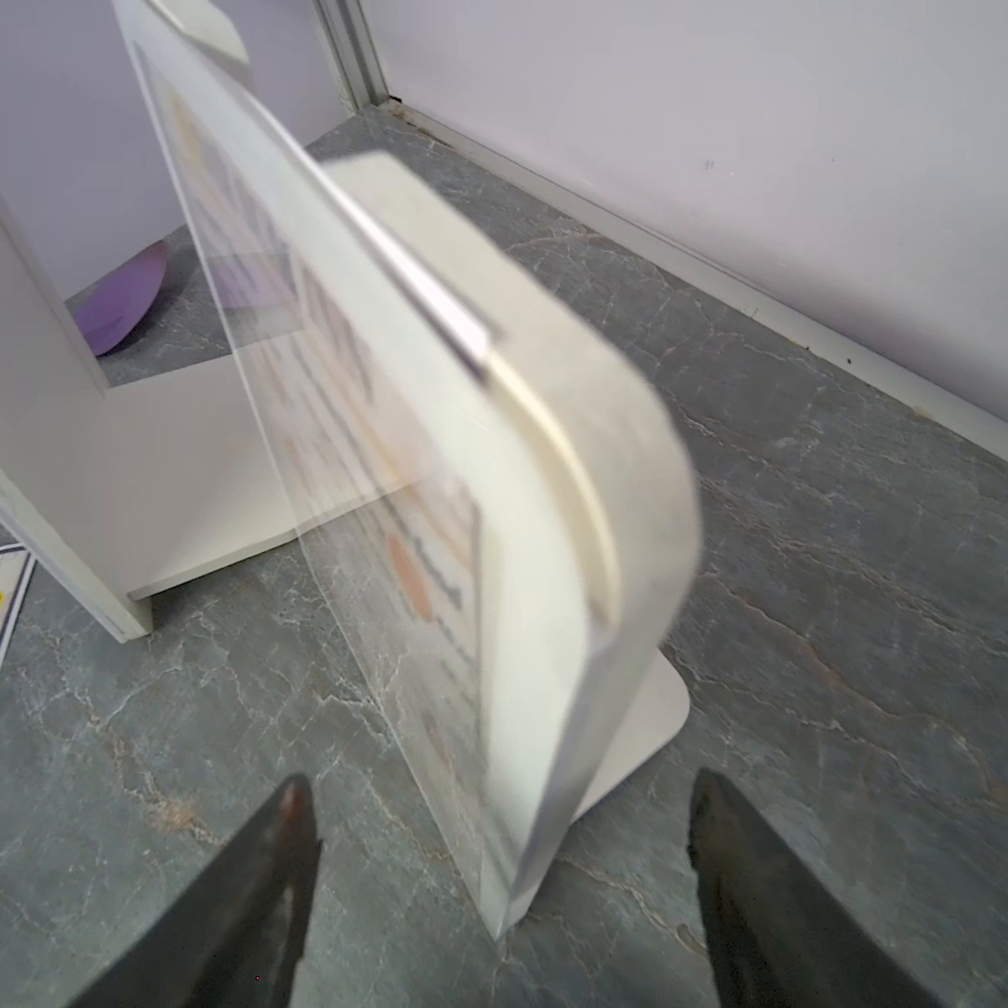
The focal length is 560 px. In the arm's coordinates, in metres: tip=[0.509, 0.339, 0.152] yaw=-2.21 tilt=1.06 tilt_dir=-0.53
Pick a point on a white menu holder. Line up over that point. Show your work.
White menu holder: at (420, 422)
Where the gripper would land: (571, 857)
Error right in the picture ≈ 0.002 m
Error up in the picture ≈ 0.030 m
Picture right, in the arm's axes = (cos(yaw), sin(yaw)) = (cos(-2.21), sin(-2.21)) = (-0.597, -0.803)
Picture up, in the arm's axes = (-sin(yaw), cos(yaw)) = (0.803, -0.597)
Move = error right × picture right + error up × picture up = 0.002 × (-0.597, -0.803) + 0.030 × (0.803, -0.597) = (0.023, -0.020) m
Goal = tip + move = (0.509, 0.339) + (0.023, -0.020) = (0.532, 0.319) m
Distance to move = √(0.023² + (-0.020)²) = 0.030 m
Lined up already (within 0.02 m)? 0.030 ≥ 0.02, so no
